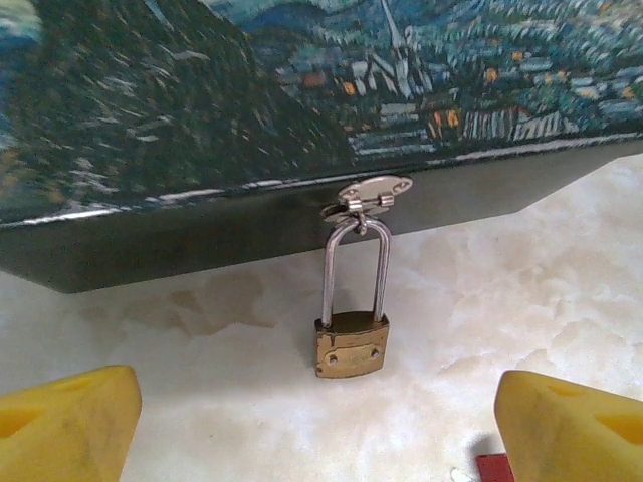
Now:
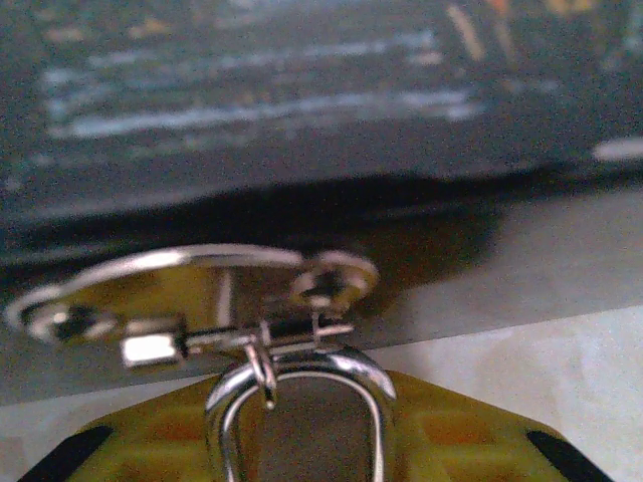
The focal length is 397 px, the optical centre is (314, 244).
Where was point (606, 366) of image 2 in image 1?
[478, 244]
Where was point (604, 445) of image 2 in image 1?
[475, 278]
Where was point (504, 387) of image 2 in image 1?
[432, 255]
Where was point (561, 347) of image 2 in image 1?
[458, 236]
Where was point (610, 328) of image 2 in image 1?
[481, 227]
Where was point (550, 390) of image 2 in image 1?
[453, 256]
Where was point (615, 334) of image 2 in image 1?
[483, 230]
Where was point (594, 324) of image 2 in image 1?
[474, 225]
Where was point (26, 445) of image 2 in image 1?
[198, 292]
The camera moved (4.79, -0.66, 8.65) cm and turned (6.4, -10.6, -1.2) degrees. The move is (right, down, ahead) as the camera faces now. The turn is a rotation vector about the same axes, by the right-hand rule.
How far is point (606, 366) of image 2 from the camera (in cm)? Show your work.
Same point in image 1: (478, 244)
Lens distortion: small
Without the rotation = (478, 244) rotated by (-6.4, 10.6, 1.2) degrees = (573, 296)
Disparity in y = 296 - 366 = -70 px
Pixels from centre = 296 - 244 = 52 px
Depth = (focal length × move down - pixels from centre × move ahead) / disparity = (397 × (-0.66) - 52 × 8.65) / (-70) = (-262.02 - 449.8) / (-70) = -711.82 / (-70) = 10.2 cm
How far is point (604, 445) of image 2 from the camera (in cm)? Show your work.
Same point in image 1: (475, 278)
Lens distortion: small
Without the rotation = (475, 278) rotated by (-6.4, 10.6, 1.2) degrees = (571, 334)
Disparity in y = 334 - 445 = -111 px
Pixels from centre = 334 - 244 = 90 px
Depth = (focal length × move down - pixels from centre × move ahead) / disparity = (397 × (-0.66) - 90 × 8.65) / (-111) = (-262.02 - 778.5) / (-111) = -1040.52 / (-111) = 9.4 cm
